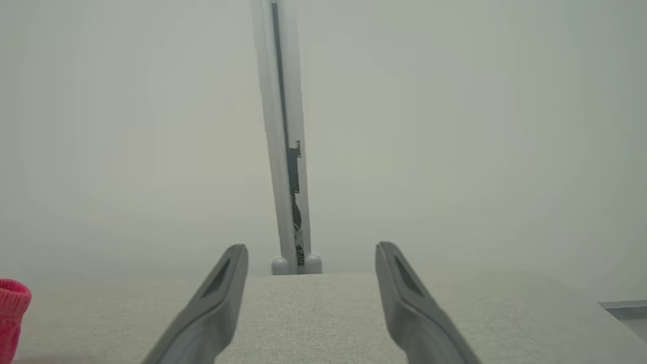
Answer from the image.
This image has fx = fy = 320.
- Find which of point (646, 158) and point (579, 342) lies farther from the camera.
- The more distant is point (646, 158).
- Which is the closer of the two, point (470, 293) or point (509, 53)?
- Point (470, 293), by the look of it.
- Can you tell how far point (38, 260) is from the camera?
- I'd estimate 27 inches.
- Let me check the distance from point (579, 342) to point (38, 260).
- Looks like 39 inches.
